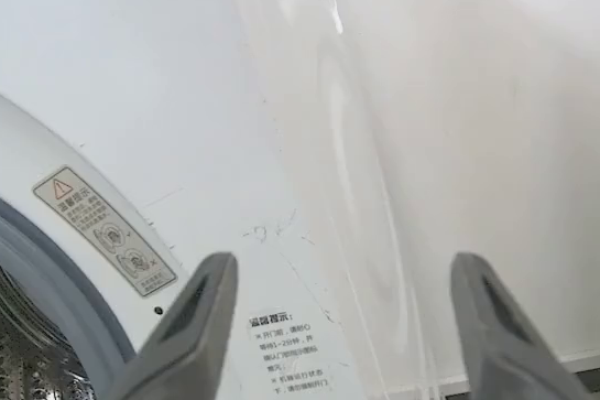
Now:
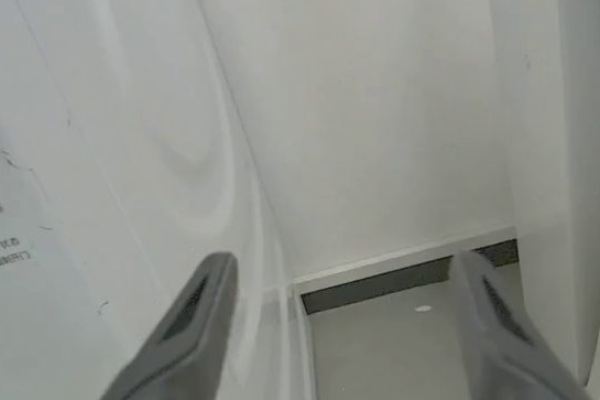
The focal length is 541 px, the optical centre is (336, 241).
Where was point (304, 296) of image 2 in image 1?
[448, 398]
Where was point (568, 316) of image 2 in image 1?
out of view
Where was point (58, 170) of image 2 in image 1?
[349, 319]
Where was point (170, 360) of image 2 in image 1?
on the gripper
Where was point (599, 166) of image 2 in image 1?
out of view
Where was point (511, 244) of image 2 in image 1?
out of view
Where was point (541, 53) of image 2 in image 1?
out of view
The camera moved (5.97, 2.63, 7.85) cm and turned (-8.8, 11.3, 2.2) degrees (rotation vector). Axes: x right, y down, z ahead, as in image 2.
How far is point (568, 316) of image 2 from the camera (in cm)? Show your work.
Match in image 1: out of view, so can't triangulate
Depth by eye ≈ 54.7 cm
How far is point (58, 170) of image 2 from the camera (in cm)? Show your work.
Match in image 1: (349, 319)
Lens distortion: small
Without the rotation = (349, 319) rotated by (8.8, -11.3, -2.2) degrees = (243, 237)
Disparity in x = 243 - 58 = 185 px
Pixels from centre = 243 - 336 = -93 px
Depth = (focal length × move right - pixels from centre × move ahead) / disparity = (541 × 5.97 - (-93) × 7.85) / 185 = (3229.77 - (-730.05)) / 185 = 3959.82 / 185 = 21.4 cm
